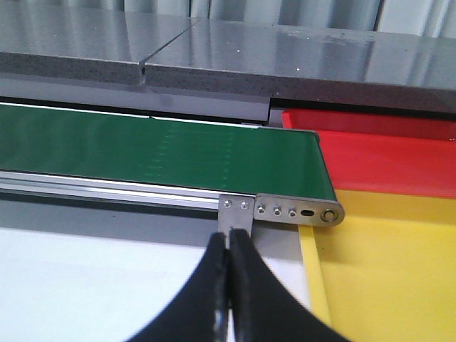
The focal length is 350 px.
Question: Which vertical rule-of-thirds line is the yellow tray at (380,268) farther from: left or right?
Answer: Left.

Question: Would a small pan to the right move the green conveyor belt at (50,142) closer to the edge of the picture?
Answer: Yes.

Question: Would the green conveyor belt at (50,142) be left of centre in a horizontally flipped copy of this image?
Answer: No.

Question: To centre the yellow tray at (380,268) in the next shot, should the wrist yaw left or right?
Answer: Right.

